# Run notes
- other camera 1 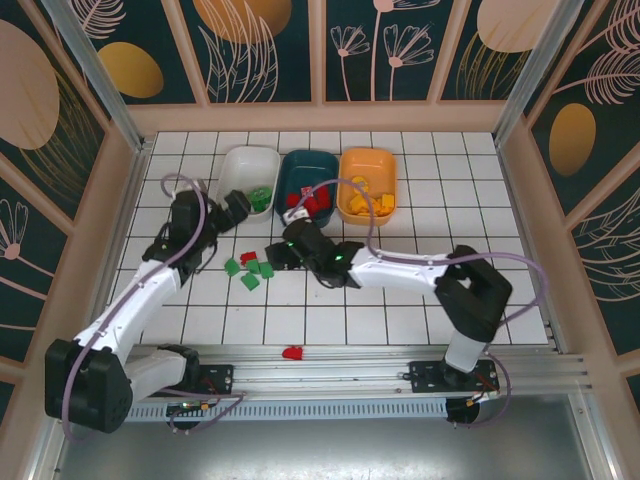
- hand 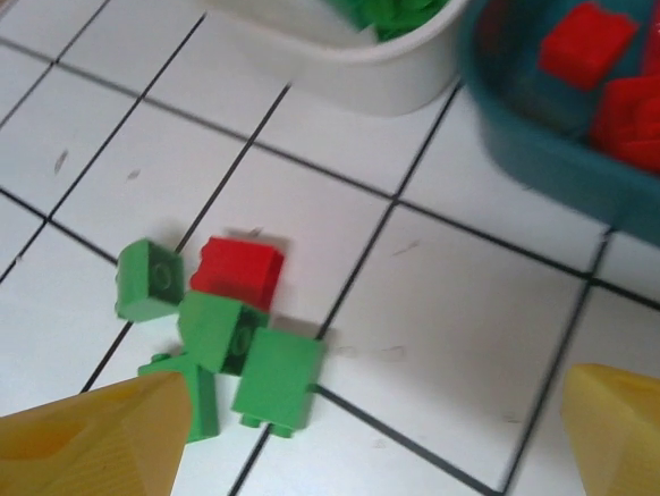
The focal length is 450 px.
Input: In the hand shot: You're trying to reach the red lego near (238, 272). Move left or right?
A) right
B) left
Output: B
